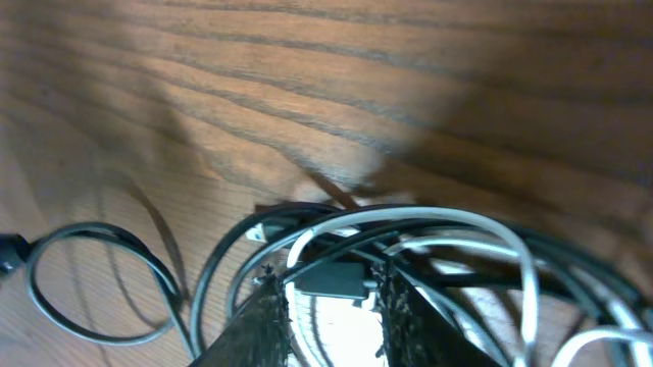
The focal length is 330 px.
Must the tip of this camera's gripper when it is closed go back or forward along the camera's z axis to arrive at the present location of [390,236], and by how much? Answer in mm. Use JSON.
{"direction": "forward", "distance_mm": 24}

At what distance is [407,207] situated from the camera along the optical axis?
117mm

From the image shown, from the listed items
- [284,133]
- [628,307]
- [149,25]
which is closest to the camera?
[628,307]

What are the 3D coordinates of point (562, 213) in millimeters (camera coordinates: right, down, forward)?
(74, 10, 102)

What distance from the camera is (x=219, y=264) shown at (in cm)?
16.5

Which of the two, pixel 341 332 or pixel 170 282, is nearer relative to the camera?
pixel 341 332

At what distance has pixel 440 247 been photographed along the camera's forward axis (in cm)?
11.9

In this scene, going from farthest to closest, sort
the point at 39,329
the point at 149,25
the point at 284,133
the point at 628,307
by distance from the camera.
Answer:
the point at 39,329, the point at 149,25, the point at 284,133, the point at 628,307

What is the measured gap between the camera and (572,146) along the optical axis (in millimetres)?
98

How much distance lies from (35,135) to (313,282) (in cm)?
21.7

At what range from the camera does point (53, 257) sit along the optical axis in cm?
23.1

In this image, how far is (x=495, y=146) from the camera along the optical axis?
0.107 metres

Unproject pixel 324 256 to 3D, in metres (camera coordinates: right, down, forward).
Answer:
(0.001, 0.027, 0.122)

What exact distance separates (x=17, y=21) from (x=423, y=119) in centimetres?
25.1

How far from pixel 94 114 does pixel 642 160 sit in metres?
0.242

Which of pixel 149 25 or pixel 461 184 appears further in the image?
pixel 149 25

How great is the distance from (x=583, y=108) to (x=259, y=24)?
117mm

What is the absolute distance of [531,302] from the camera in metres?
0.104

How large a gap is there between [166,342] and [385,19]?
0.205 m

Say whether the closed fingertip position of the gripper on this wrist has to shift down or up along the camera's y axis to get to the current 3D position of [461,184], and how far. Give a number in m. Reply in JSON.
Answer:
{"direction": "up", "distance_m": 0.034}

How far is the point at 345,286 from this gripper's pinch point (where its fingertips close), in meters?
0.028

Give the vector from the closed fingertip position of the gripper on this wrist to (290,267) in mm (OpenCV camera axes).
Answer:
(-12, -2, 31)

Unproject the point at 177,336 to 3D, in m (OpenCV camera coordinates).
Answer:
(-0.084, 0.089, 0.189)

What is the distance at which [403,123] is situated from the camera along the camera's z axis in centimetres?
11.8

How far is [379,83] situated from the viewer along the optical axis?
11.9 centimetres

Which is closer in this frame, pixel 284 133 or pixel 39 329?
pixel 284 133
